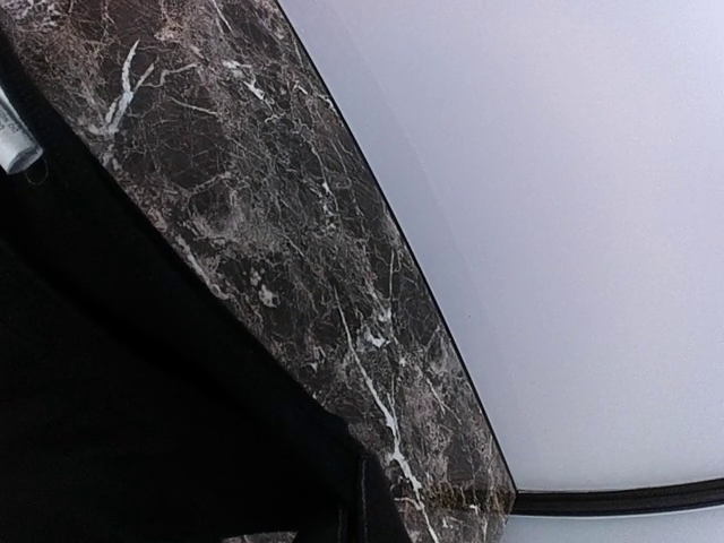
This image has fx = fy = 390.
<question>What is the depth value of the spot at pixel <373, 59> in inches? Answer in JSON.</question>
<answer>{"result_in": 13.2}</answer>
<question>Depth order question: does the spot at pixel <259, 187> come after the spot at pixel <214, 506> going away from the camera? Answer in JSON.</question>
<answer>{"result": true}</answer>
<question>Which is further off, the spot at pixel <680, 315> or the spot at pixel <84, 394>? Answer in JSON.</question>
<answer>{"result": "spot at pixel <680, 315>"}</answer>
